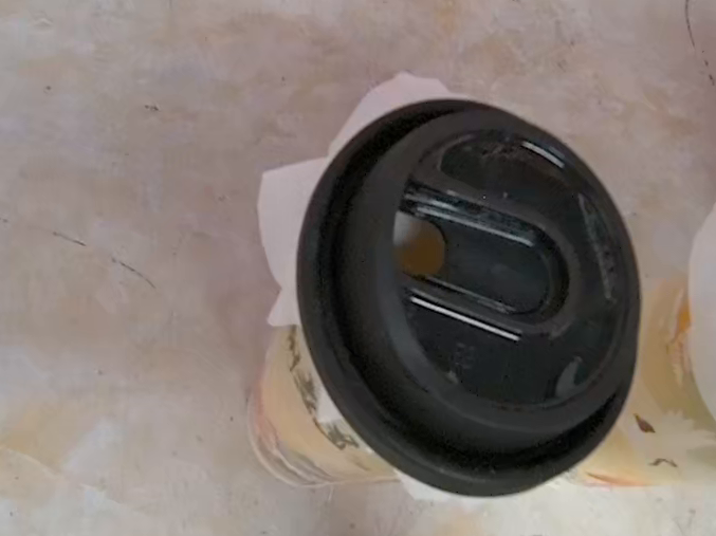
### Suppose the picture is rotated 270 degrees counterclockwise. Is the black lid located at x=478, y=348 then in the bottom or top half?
bottom

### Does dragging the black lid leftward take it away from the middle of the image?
no

